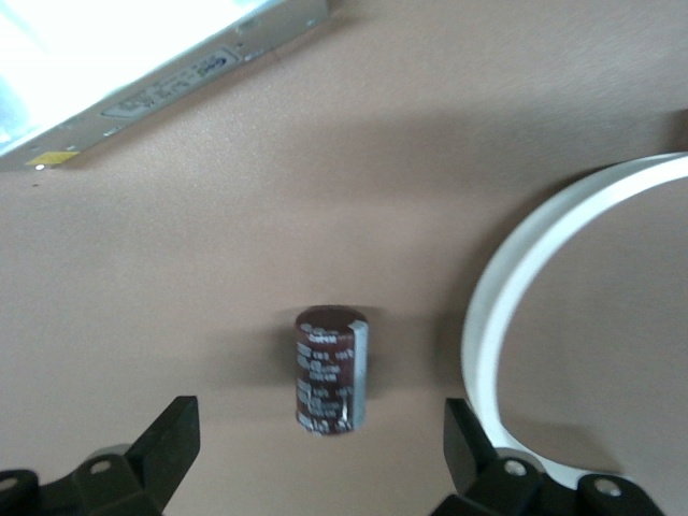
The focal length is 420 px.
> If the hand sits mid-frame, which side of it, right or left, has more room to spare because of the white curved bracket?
left
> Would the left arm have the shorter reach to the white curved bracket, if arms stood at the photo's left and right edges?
no
